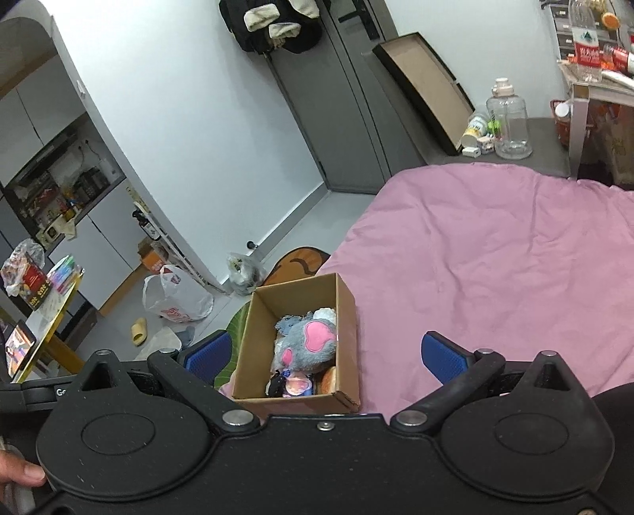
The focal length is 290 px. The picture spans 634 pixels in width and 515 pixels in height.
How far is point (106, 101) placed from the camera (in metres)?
0.816

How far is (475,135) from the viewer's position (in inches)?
29.63

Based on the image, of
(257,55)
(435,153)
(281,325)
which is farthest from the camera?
(257,55)

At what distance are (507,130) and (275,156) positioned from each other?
3.897ft

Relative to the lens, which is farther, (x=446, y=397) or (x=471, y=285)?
(x=471, y=285)

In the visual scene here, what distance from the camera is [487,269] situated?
435 millimetres

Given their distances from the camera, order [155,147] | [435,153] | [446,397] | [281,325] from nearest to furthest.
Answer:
[446,397] < [281,325] < [435,153] < [155,147]

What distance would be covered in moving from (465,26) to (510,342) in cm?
102.5

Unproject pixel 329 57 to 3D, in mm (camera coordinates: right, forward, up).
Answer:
(15, 1128, 936)

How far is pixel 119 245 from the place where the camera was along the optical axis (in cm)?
193.8

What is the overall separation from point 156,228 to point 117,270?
3.334 ft

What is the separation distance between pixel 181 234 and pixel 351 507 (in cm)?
137.9

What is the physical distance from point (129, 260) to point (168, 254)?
66.7cm

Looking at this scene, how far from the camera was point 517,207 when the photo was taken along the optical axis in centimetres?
49.2

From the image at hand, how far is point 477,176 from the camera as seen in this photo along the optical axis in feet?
1.952

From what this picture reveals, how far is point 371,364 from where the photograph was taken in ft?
1.359

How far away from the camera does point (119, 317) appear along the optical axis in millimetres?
1792

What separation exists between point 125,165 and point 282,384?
1.196m

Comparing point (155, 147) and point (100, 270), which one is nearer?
point (155, 147)

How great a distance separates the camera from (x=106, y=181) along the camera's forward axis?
1.938 metres

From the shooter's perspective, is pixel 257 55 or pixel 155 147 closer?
pixel 155 147

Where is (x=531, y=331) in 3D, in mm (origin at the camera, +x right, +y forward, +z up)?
(282, 325, -96)

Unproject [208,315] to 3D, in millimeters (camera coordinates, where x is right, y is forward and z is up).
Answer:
(-594, 1398, -272)
